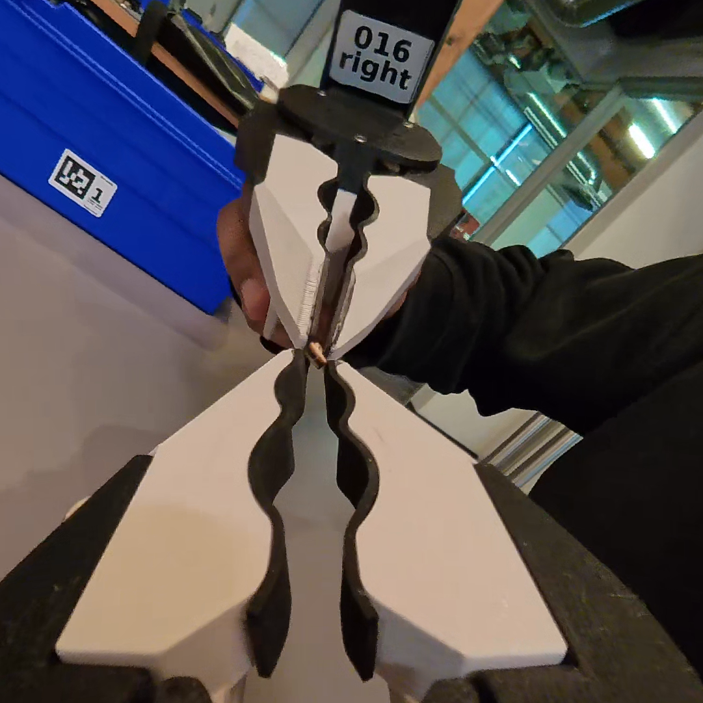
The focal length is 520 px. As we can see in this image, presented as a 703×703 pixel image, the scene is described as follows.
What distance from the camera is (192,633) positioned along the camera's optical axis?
0.201 feet

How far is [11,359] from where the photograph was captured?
24.4 centimetres

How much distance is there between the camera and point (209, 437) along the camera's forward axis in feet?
0.323

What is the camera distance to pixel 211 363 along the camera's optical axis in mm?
387

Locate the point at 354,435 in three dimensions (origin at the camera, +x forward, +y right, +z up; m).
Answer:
(0.102, 0.000, -0.017)

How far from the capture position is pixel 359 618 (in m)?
0.070

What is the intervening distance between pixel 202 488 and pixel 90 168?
0.377 metres

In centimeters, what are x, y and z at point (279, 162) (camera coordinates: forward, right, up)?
(19.1, -2.6, 6.4)

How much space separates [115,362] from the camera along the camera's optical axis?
0.303m

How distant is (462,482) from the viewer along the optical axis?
0.090m

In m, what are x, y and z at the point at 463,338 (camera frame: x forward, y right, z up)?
(0.385, 0.079, 0.006)

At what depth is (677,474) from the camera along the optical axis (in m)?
0.295

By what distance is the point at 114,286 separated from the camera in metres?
0.377
